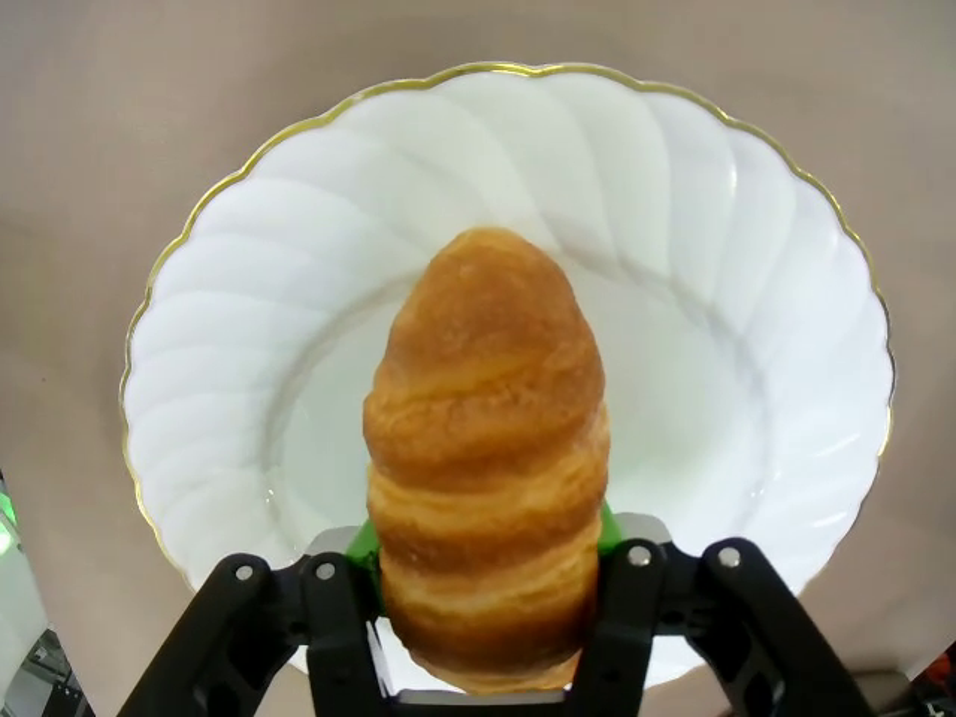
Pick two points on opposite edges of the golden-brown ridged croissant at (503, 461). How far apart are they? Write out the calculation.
Actual span: about 4.5 cm
Opposite edges: (371, 461), (608, 461)
Apparent span = 608 - 371 = 237 px
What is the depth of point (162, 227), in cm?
11.1
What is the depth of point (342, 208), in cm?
9.9
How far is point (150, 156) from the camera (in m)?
0.102
